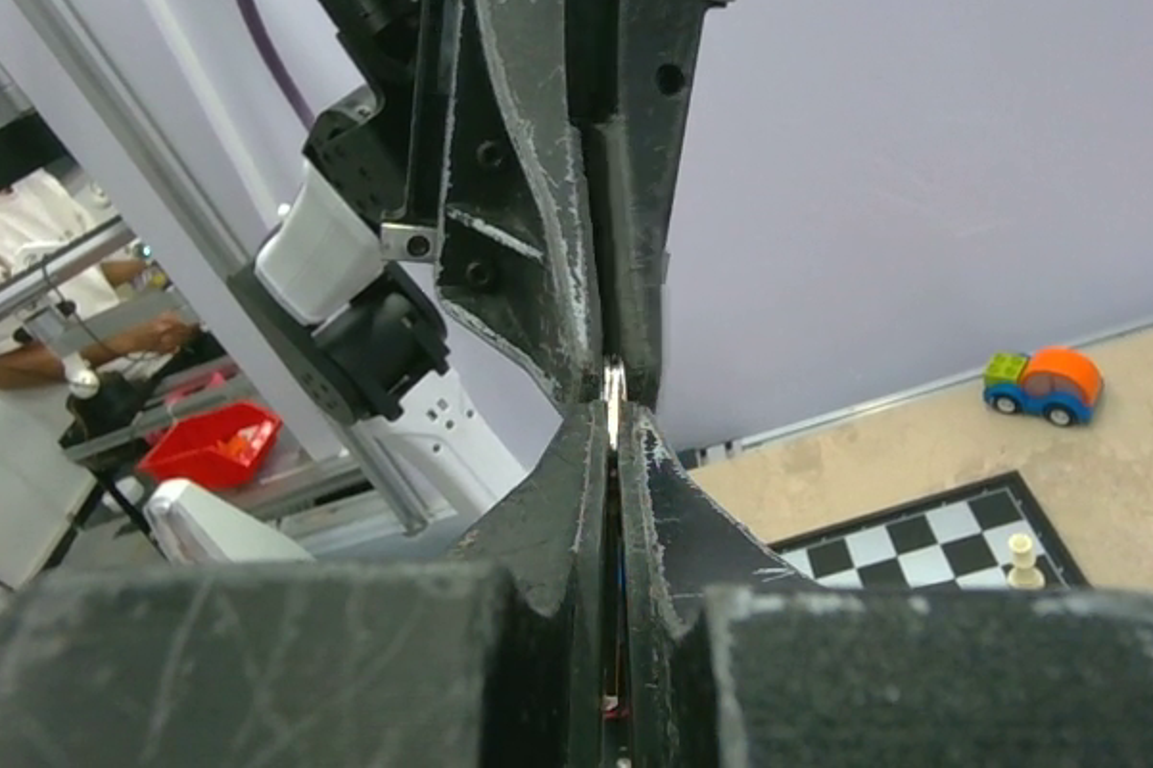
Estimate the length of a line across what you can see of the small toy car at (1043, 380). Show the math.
Physical size ≈ 6.0 cm
Edge pixels: (1036, 413), (1050, 349)
Size in the image = √((1050 − 1036)² + (413 − 349)²) = 66 px
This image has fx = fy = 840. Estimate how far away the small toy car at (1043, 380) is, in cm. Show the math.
Distance = focal length × physical size ÷ size in the image = 840 × 6.0 ÷ 66 = 76.4 cm
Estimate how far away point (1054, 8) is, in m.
0.711
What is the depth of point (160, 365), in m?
1.613
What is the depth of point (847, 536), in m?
0.729
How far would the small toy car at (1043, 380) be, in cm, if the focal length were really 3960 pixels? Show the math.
Distance = focal length × physical size ÷ size in the image = 3960 × 6.0 ÷ 66 = 360.0 cm
